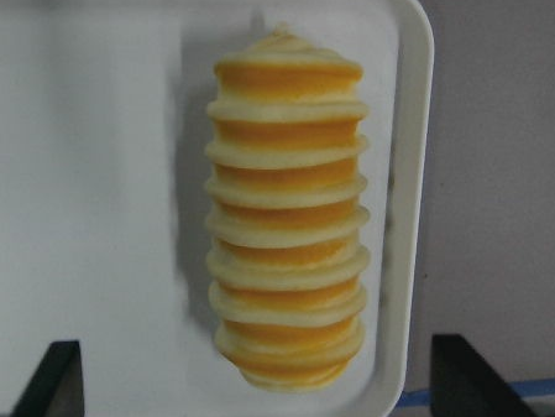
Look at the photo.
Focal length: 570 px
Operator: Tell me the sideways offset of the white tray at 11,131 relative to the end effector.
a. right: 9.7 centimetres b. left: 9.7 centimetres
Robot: b
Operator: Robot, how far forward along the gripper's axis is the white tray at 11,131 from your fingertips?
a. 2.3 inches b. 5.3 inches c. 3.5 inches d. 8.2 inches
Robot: c
